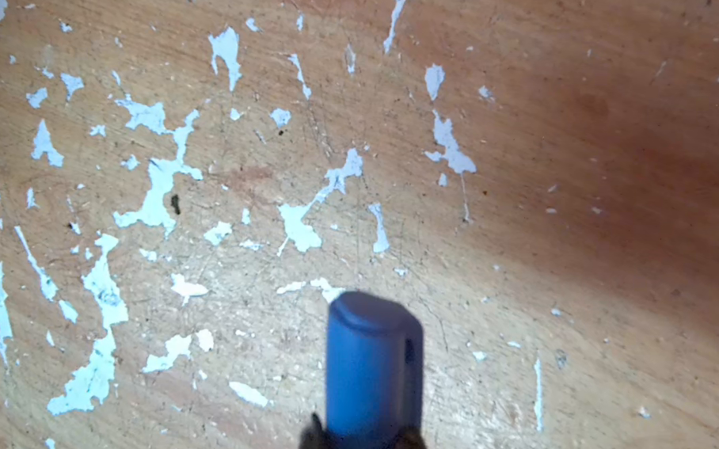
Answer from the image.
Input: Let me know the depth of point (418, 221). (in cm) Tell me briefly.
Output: Point (418, 221) is at a depth of 16.9 centimeters.
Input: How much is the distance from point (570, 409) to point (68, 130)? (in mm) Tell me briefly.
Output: The estimated distance from point (68, 130) to point (570, 409) is 191 millimeters.
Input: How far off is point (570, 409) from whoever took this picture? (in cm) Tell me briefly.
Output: Measured from the camera, point (570, 409) is 16.8 centimeters away.
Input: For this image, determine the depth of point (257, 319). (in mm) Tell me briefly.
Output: Point (257, 319) sits 187 millimeters from the camera.
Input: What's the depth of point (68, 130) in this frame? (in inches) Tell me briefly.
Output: Measured from the camera, point (68, 130) is 7.6 inches away.
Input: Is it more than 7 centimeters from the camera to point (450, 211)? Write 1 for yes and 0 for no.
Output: 1
